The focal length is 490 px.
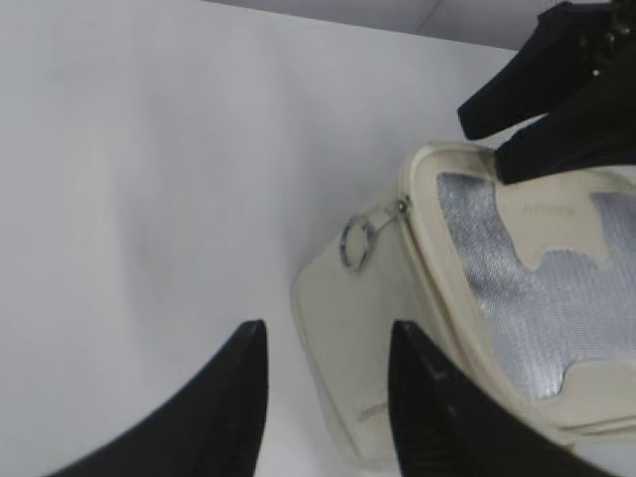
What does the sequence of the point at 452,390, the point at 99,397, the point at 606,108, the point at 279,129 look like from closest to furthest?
the point at 452,390 < the point at 606,108 < the point at 99,397 < the point at 279,129

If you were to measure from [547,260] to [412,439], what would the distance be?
188mm

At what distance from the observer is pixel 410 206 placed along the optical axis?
0.755 feet

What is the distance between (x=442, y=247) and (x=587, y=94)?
0.312 ft

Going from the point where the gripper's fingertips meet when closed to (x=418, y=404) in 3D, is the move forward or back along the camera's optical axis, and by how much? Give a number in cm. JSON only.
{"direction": "back", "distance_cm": 2.9}

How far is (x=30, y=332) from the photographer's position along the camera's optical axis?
266mm

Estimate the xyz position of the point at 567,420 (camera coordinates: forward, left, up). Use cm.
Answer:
(20.9, -10.6, -8.4)

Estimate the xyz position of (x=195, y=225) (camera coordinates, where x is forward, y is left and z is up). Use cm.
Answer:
(34.2, 8.6, -0.2)

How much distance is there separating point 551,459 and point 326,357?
0.251 metres

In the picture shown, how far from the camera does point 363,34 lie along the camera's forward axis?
556 millimetres

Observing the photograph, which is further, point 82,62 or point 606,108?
point 82,62

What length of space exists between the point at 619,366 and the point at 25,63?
16.29 inches

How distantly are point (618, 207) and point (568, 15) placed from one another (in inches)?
5.09

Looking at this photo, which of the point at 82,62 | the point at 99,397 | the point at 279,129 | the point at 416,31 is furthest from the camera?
the point at 416,31

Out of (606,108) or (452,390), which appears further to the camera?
(606,108)

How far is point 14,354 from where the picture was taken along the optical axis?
258 millimetres

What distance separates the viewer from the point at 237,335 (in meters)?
0.107

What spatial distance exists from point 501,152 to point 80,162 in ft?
0.870

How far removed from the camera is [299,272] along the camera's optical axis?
354 mm

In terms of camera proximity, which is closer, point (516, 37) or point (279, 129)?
point (279, 129)

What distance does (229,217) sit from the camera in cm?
35.6

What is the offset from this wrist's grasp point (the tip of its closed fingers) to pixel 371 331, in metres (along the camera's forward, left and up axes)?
(0.140, -0.026, -0.026)

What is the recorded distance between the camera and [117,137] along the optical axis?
0.352 metres

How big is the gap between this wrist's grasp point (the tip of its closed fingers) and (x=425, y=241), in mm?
115

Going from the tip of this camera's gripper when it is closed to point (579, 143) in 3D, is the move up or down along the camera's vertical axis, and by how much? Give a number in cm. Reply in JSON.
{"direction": "up", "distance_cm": 6.9}

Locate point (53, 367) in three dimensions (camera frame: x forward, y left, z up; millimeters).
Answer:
(262, 141, -77)

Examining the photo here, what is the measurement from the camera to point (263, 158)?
39.9 centimetres
